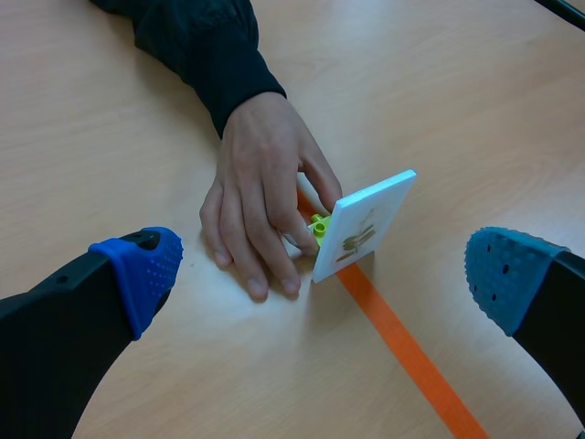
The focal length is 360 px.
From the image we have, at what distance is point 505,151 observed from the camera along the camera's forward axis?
363 millimetres

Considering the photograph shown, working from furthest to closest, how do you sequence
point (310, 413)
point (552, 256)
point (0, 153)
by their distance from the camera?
point (0, 153), point (310, 413), point (552, 256)

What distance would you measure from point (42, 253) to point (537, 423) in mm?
358

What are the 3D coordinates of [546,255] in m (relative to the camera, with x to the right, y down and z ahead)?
(0.057, 0.007, 0.081)

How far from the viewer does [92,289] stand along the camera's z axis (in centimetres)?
7.8

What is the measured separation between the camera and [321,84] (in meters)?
0.37

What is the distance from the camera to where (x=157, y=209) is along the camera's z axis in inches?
10.94

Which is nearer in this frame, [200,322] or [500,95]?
[200,322]

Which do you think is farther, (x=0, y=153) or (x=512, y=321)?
(x=0, y=153)

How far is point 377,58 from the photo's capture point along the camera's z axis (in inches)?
16.05

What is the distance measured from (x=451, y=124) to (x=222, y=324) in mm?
299

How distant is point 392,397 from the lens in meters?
0.23

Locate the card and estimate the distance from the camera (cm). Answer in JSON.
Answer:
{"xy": [362, 226], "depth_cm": 23.0}

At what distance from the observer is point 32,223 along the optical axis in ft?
0.85

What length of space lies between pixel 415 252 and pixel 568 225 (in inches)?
6.22

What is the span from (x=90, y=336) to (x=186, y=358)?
6.50 inches

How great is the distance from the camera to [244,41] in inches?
11.73

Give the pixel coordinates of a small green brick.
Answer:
(319, 226)

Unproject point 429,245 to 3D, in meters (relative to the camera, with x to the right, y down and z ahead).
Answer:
(0.110, 0.016, 0.296)
